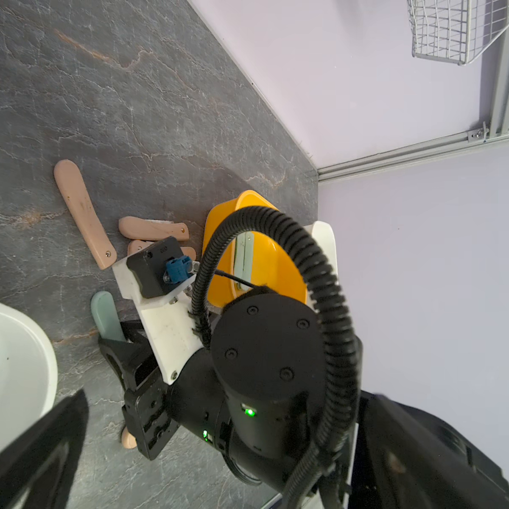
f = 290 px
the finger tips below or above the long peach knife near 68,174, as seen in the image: Below.
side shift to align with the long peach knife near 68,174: Left: 13.5 centimetres.
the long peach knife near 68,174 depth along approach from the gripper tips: 19.7 centimetres.
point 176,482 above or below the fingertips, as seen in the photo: Below.
